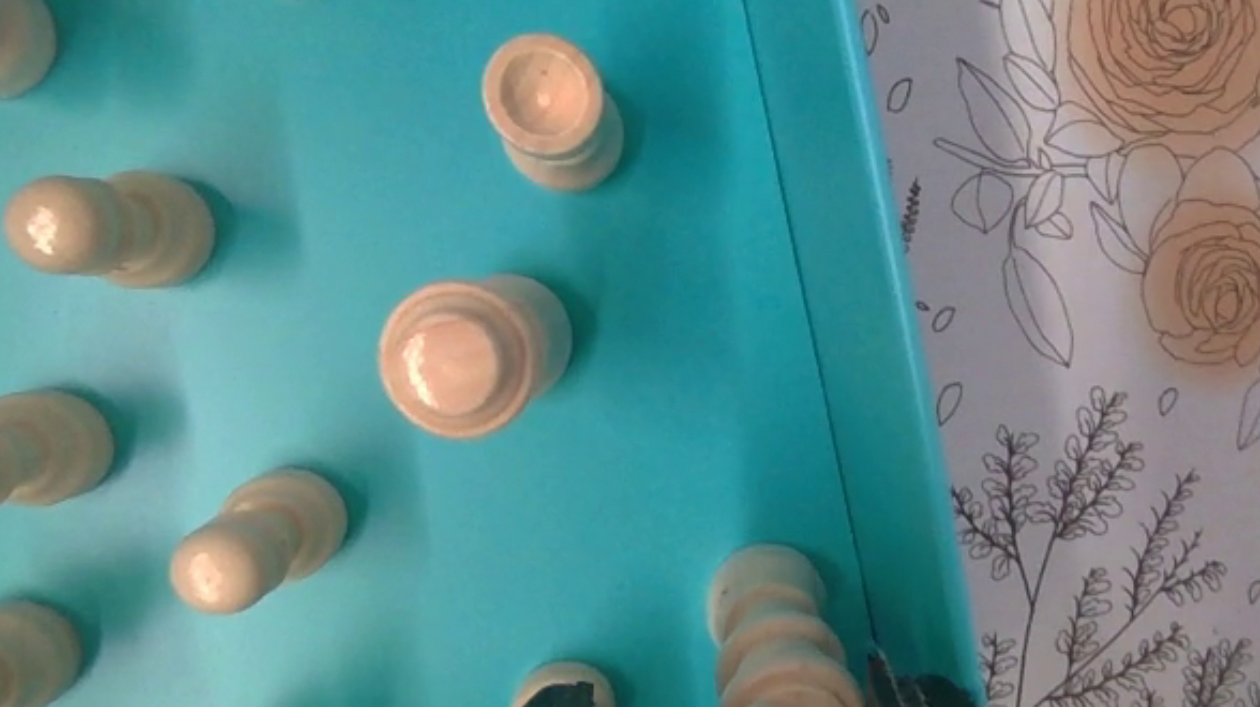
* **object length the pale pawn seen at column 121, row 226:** 2.5cm
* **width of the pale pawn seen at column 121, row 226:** 1.2cm
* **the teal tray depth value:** 13.8cm
